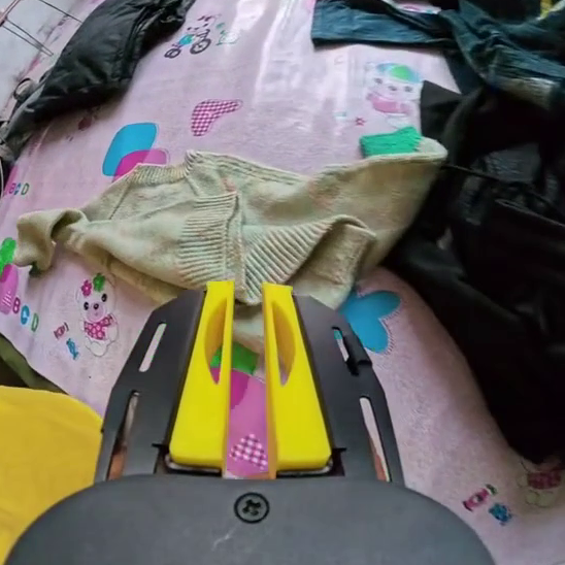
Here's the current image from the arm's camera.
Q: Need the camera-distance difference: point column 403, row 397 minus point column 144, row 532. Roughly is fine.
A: 27 cm
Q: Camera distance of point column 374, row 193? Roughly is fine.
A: 30 cm
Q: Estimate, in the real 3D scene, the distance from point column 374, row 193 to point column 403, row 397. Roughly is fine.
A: 23 cm
